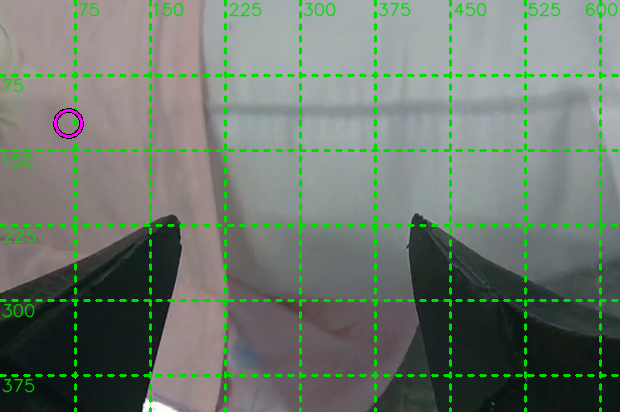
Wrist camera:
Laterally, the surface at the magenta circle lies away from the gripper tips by 9.3 cm to the left.
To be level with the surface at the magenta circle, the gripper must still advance 5.7 cm.
